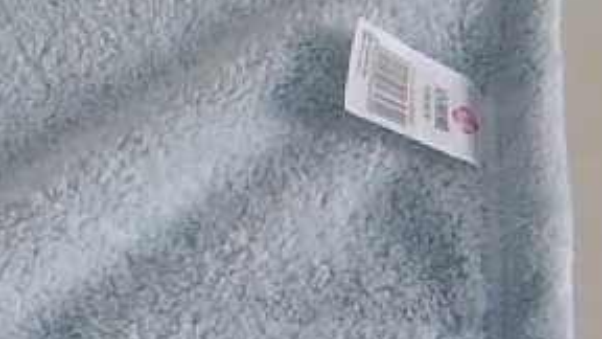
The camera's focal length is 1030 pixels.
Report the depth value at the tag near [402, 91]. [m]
0.273 m.

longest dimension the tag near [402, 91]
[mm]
39 mm.

